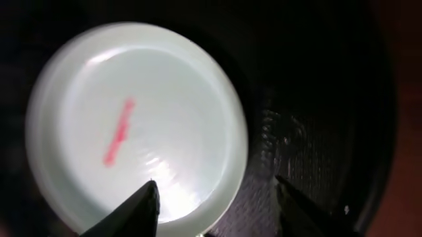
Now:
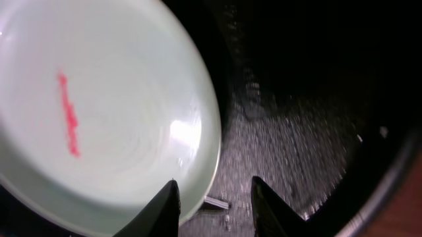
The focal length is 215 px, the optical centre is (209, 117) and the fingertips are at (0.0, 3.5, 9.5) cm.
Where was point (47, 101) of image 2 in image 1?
[108, 115]
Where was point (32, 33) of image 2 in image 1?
[124, 68]
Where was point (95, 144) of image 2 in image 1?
[129, 160]
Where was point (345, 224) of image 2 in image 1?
out of view
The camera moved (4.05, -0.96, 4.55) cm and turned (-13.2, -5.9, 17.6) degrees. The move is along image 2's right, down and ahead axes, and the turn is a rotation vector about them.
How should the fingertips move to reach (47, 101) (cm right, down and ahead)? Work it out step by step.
Match in image 1: (108, 115)
Lens distortion: small
Corrected for the turn = (108, 115) rotated by (13.2, 5.9, -17.6) degrees = (129, 93)
Shift in x = 129 − 47 = 82 px
Pixels from centre = 129 − 209 = -80 px
Depth = (focal length × move right − pixels from centre × move ahead) / shift = (215 × 4.05 − (-80) × 4.55) / 82 = (870.75 − (-364)) / 82 = 1234.75 / 82 = 15.1 cm
Right of the camera = (x − centre x) × depth / focal length = (47 − 209) × 15.1 / 215 = -11.4 cm
Down from the camera = (y − centre y) × depth / focal length = (101 − 117) × 15.1 / 215 = -1.1 cm
Offset = (right, down, depth) − fingertips = (-11.4, -1.1, 15.1) − (0.0, 3.5, 9.5) = (-11.4, -4.6, 5.6) cm
Would closing now pinch that exact spot? no
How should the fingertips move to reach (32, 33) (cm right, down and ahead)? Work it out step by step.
Match in image 1: (124, 68)
Lens distortion: small
Corrected for the turn = (124, 68) rotated by (13.2, 5.9, -17.6) degrees = (125, 43)
Shift in x = 125 − 32 = 93 px
Pixels from centre = 125 − 209 = -84 px
Depth = (focal length × move right − pixels from centre × move ahead) / shift = (215 × 4.05 − (-84) × 4.55) / 93 = (870.75 − (-382.2)) / 93 = 1252.95 / 93 = 13.5 cm
Right of the camera ≈ -11.3 cm
Down from the camera ≈ -5.3 cm
Offset = (right, down, depth) − fingertips = (-11.3, -5.3, 13.5) − (0.0, 3.5, 9.5) = (-11.3, -8.8, 4.0) cm
Would closing now pinch that exact spot? no
